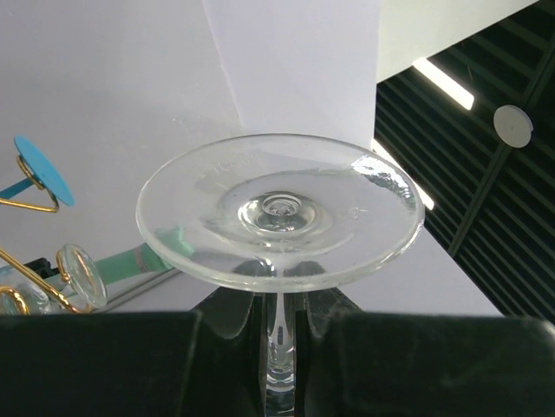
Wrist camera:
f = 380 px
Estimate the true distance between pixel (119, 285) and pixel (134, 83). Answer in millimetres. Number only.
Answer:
601
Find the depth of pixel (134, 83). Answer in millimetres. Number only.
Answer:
634
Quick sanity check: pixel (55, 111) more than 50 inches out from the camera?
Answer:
no
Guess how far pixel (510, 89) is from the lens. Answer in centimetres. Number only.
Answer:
184.3
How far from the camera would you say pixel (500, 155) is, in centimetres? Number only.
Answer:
209.5
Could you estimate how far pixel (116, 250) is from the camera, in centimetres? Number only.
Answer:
91.3
